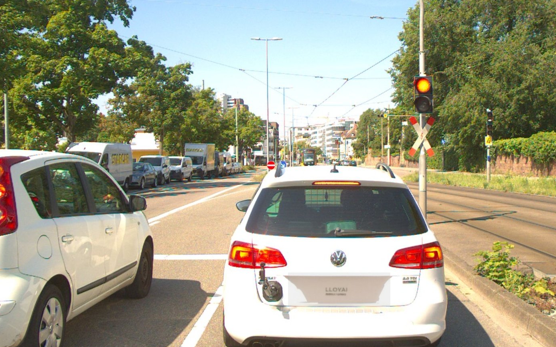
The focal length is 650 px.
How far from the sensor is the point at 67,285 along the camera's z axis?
4.99 meters

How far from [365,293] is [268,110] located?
147 ft

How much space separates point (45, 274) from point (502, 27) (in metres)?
52.9

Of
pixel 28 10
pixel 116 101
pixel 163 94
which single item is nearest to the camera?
pixel 28 10

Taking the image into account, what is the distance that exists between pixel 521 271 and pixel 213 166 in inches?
2228

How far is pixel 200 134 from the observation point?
64962mm

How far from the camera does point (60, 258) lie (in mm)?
4865

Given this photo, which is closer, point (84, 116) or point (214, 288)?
point (214, 288)

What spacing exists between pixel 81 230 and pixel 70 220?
0.15 meters

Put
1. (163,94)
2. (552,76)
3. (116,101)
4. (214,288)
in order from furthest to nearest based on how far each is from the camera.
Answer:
(163,94) > (552,76) > (116,101) > (214,288)

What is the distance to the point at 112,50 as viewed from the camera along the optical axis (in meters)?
36.2

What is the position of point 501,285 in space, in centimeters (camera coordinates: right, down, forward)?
(247, 118, 704)

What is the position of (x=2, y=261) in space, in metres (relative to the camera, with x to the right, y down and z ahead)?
(-1.72, 0.52, 4.20)

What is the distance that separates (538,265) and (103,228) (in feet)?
17.7

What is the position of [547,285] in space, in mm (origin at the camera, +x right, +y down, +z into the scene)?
(3027, 1209, 7131)

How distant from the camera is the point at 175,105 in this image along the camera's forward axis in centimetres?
5572

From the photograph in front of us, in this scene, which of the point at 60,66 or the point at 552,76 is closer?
the point at 60,66

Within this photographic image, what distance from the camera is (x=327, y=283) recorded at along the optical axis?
445 centimetres

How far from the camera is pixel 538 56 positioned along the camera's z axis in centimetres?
4933

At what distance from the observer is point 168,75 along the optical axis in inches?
2224

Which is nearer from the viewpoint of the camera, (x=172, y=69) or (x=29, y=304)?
(x=29, y=304)

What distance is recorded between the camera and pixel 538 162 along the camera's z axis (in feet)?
130

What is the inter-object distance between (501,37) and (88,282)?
192 feet
